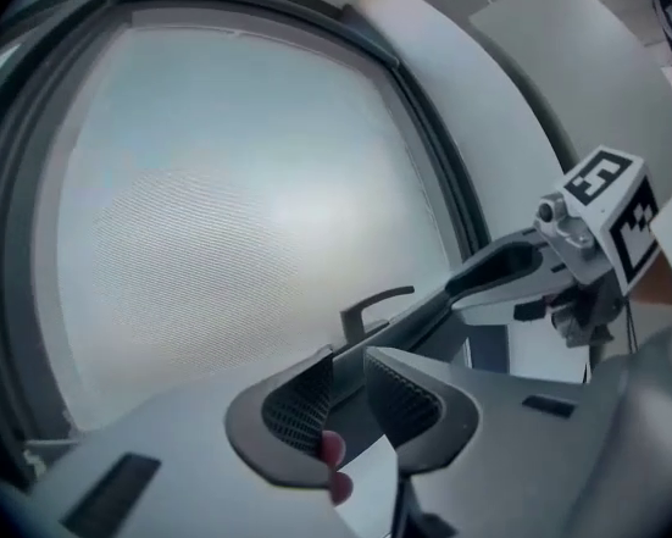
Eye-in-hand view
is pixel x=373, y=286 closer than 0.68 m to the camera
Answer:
yes
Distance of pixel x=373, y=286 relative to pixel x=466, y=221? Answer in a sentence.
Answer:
The straight-line distance between pixel x=466, y=221 and pixel x=373, y=286 is 0.329 m.
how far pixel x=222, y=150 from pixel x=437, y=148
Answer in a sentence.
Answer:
The vector from pixel x=222, y=150 to pixel x=437, y=148 has a length of 0.510 m.
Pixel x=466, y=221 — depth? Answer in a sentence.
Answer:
The depth of pixel x=466, y=221 is 0.406 m.
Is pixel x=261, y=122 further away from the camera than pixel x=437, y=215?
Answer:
no
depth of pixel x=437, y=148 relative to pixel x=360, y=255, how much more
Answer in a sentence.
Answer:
With pixel x=360, y=255 set to zero depth, pixel x=437, y=148 sits at 0.107 m.
